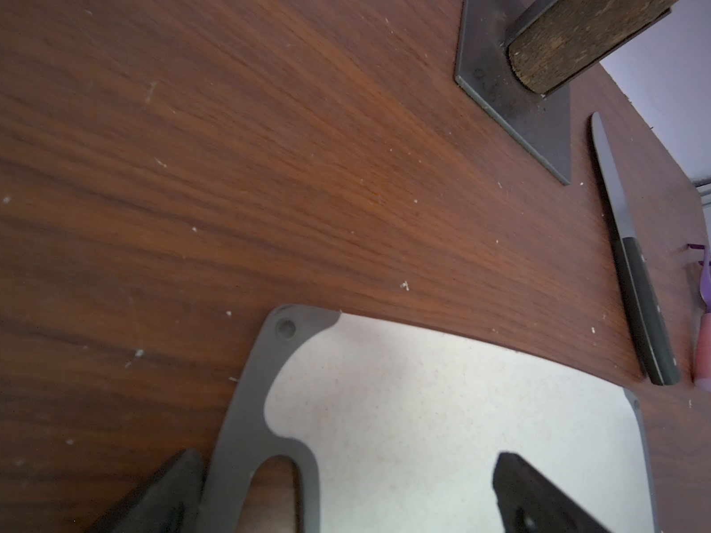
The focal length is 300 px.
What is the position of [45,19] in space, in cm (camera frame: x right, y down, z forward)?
(-10.0, -7.4, 9.8)

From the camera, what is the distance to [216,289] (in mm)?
106

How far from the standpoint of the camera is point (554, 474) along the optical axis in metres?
0.182

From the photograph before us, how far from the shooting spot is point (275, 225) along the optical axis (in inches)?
4.85

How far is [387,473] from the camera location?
12.3 cm

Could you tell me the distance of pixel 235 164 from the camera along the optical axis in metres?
0.120

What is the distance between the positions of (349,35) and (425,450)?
0.202m

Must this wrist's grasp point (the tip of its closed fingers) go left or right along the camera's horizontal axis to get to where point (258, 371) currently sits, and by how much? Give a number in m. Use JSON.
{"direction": "left", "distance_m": 0.032}

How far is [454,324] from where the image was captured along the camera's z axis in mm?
166

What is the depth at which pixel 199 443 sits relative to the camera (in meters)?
0.093

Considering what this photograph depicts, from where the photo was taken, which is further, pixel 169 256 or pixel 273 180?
pixel 273 180

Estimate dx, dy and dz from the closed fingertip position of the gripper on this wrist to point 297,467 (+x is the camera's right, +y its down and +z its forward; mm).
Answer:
(-18, 13, 13)

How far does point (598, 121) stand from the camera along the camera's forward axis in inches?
13.53

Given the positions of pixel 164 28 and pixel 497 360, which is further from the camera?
pixel 497 360

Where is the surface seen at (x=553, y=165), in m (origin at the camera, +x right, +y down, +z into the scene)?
(0.165, -0.079, 0.262)

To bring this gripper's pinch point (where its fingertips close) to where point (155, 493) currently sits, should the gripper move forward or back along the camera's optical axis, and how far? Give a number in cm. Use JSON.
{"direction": "back", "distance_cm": 2.3}

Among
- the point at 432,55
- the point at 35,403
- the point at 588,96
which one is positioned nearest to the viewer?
the point at 35,403

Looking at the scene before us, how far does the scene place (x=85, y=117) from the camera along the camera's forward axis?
9.7cm

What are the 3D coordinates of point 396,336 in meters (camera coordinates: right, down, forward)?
(0.019, 0.031, 0.141)

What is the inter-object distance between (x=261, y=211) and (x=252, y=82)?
0.055 meters

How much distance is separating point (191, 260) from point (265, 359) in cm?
4.2

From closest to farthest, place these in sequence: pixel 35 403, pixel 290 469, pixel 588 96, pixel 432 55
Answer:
pixel 35 403
pixel 290 469
pixel 432 55
pixel 588 96

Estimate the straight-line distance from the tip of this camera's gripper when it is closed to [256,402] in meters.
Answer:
0.036

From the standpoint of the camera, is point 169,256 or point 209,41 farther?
point 209,41

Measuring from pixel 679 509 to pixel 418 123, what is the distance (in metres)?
0.401

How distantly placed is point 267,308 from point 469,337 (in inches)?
4.54

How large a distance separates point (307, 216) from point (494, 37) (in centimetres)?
22.5
